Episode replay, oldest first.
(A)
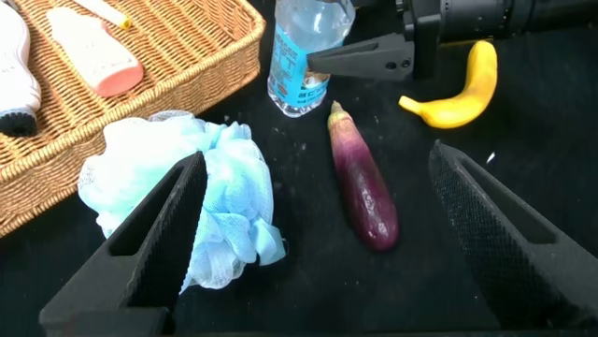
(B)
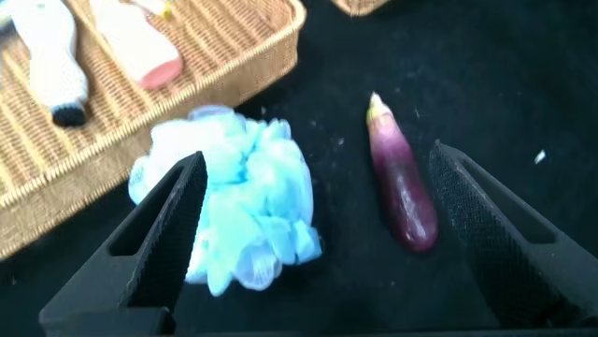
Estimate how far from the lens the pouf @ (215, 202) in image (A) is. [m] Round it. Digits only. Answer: 0.19
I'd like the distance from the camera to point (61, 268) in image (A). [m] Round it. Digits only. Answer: 0.25
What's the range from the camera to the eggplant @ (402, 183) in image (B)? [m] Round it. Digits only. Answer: 0.28
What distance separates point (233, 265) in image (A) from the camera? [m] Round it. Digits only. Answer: 0.21
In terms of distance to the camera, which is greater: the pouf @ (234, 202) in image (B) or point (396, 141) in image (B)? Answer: point (396, 141) in image (B)
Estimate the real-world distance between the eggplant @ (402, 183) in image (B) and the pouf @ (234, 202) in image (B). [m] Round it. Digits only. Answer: 0.16
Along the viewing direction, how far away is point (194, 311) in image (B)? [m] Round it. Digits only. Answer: 0.26
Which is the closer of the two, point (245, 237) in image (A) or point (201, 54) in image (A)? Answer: point (245, 237) in image (A)
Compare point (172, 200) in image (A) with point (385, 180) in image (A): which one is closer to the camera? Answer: point (172, 200) in image (A)
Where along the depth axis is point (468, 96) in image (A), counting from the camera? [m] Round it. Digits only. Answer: 0.36
